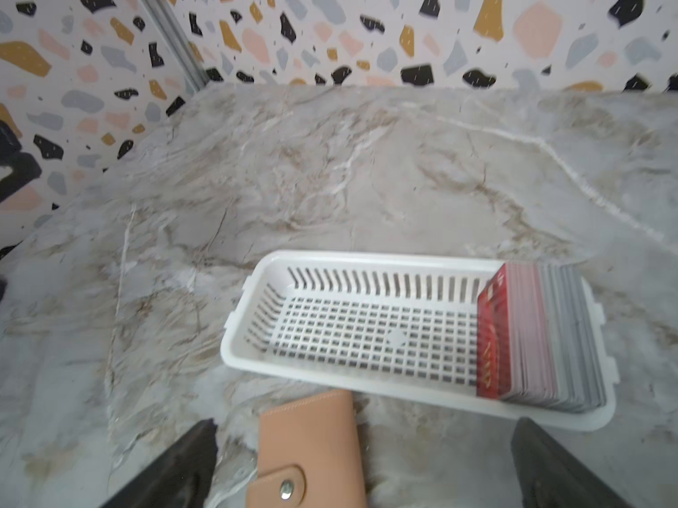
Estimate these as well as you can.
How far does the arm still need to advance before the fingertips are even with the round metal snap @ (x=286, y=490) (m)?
That'd be 0.052 m.

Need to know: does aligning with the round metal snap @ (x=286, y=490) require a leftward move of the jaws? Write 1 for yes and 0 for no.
1

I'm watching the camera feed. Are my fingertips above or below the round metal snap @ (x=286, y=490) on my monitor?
In the photo, the fingertips are above the round metal snap @ (x=286, y=490).

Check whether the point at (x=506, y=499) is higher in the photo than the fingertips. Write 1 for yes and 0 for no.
0.

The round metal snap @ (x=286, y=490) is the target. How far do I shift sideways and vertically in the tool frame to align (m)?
You'd move 0.054 m to the left and 0.125 m down.

